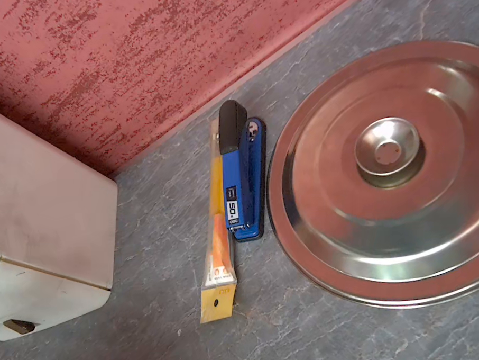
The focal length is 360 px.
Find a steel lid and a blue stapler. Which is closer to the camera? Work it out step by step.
Steel lid: at (417, 176), depth ≈ 31.7 cm
Blue stapler: at (241, 132), depth ≈ 40.7 cm
Compare the depths: 31.7 < 40.7
Answer: steel lid
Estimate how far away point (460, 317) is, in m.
0.28
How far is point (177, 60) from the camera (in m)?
0.49
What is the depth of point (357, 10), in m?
0.44
